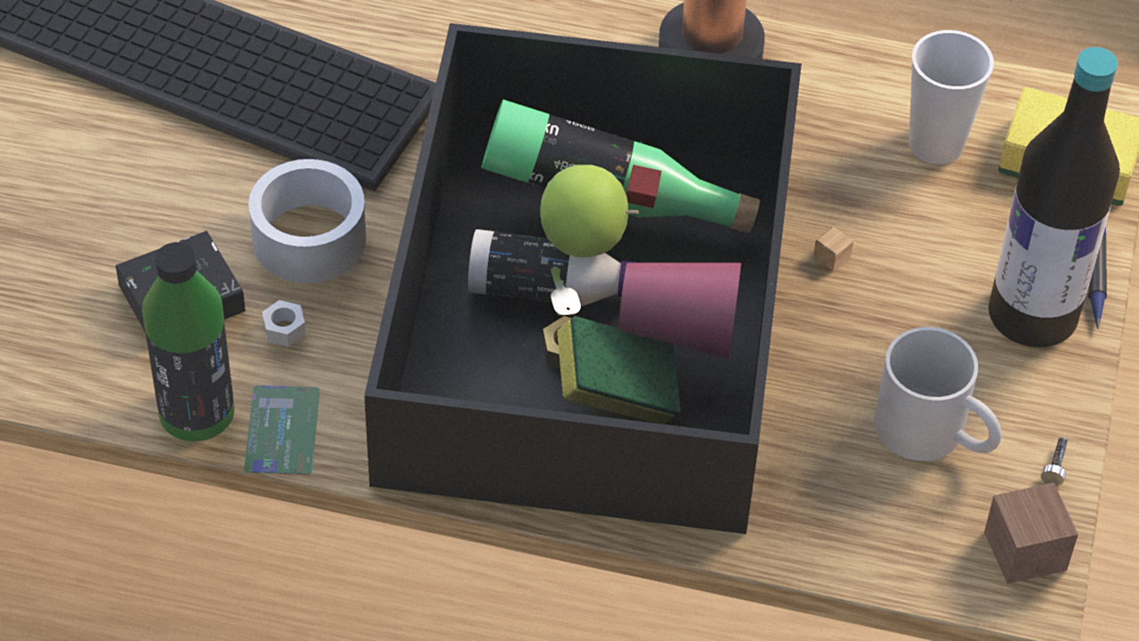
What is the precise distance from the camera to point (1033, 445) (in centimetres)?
216.8

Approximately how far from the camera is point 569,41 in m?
2.27

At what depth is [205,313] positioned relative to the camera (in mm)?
2045

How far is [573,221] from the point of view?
7.071 ft

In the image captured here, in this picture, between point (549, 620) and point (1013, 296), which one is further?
point (549, 620)

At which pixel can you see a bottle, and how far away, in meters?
[570, 143], 2.225 meters

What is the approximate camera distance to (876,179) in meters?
2.34

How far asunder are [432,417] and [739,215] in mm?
361

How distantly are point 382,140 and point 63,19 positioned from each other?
0.32 m

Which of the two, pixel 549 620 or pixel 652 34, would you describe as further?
pixel 549 620

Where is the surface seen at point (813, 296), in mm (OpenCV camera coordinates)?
(205, -21, 2259)

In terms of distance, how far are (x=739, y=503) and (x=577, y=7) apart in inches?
23.28

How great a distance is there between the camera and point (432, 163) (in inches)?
87.11

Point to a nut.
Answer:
[284,314]

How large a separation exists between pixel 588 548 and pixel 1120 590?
42.83 inches

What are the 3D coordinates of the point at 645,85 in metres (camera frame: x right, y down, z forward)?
(0.065, -0.200, 2.297)

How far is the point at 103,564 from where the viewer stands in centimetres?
298.5

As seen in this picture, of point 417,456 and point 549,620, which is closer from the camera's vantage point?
point 417,456

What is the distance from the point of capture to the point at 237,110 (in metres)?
2.35
